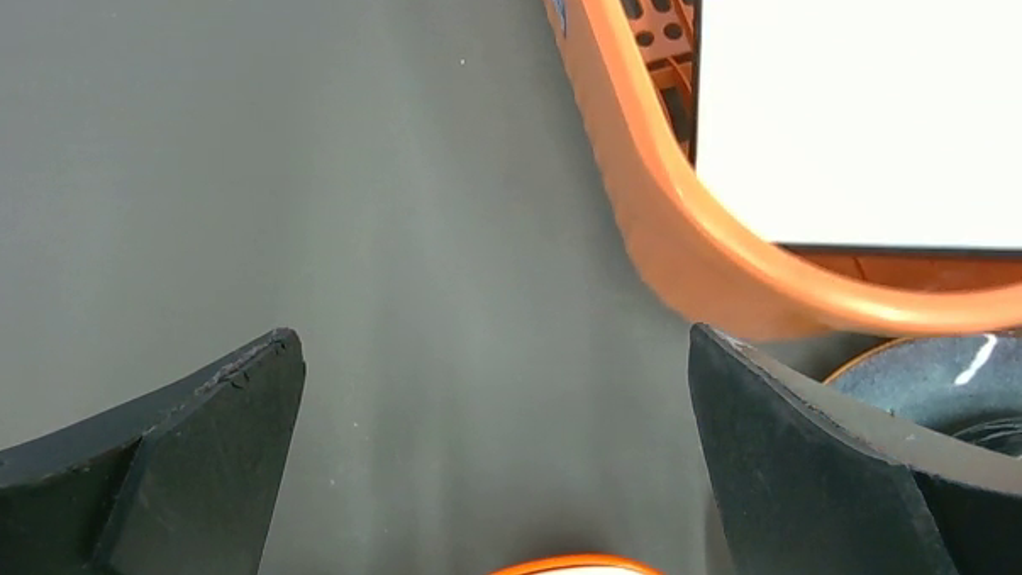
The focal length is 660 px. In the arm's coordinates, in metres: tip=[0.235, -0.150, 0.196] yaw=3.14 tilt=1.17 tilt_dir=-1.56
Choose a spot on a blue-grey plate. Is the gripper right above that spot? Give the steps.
Blue-grey plate: pixel (956, 384)
Where the gripper would land: (508, 406)
Error right in the image ~ 0.202 m
Error up in the image ~ 0.007 m
Image right, in the arm's axes = (cos(yaw), sin(yaw)) = (cos(3.14), sin(3.14)) = (-1.000, 0.002)
Image up, in the arm's axes = (-sin(yaw), cos(yaw)) = (-0.002, -1.000)
Move = error right * image right + error up * image up = 0.202 * (-1.000, 0.002) + 0.007 * (-0.002, -1.000) = (-0.202, -0.007) m
Goal = tip + move = (0.235, -0.150) + (-0.202, -0.007) = (0.033, -0.157) m
Distance to move = sqrt((-0.202)**2 + (-0.007)**2) = 0.202 m
Lined up (within 0.02 m)? 0.202 >= 0.02, so no
